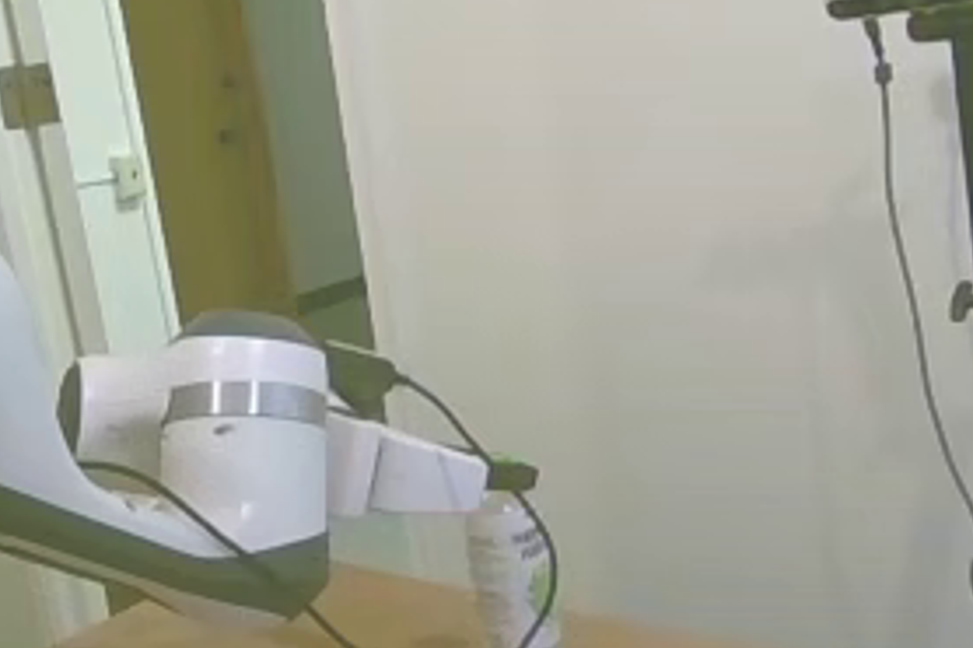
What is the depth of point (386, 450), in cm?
87.3
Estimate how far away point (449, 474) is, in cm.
88.4
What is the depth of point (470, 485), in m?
0.893
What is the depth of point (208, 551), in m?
0.729
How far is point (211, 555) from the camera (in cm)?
73.1
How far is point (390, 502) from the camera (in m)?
0.873
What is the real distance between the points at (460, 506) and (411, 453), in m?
0.050
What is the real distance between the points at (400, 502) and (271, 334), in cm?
15.3
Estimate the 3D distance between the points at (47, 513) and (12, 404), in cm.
5.7
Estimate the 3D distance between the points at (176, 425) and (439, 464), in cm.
17.9
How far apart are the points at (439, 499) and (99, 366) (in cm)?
22.5
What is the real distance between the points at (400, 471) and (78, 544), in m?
0.253
